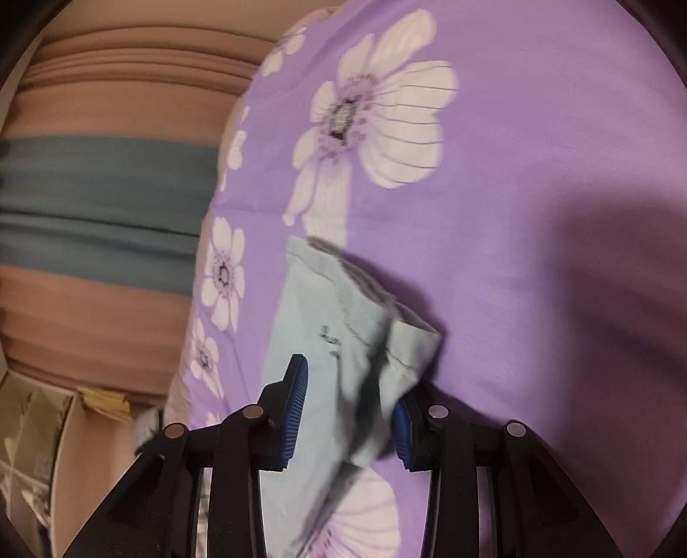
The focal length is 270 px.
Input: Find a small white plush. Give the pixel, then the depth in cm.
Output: I can't answer that: there isn't a small white plush in the photo.
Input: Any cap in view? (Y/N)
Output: N
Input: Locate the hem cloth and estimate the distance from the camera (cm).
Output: (x=369, y=343), 10.3 centimetres
